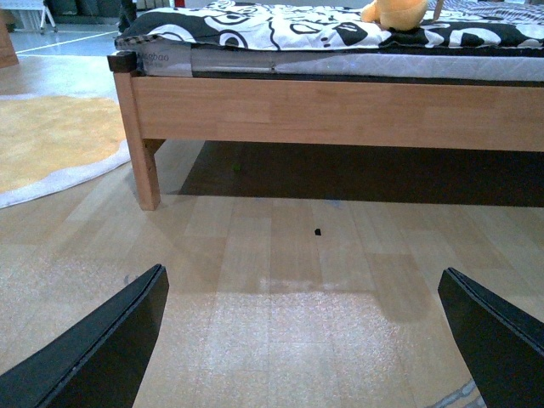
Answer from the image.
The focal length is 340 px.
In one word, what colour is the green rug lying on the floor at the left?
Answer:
Yellow
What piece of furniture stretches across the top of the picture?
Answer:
A bed
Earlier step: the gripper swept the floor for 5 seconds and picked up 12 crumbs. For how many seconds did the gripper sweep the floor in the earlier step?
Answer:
The gripper swept the floor for 5 seconds.
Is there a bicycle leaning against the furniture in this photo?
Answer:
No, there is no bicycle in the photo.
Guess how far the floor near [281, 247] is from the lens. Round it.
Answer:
92 centimetres.
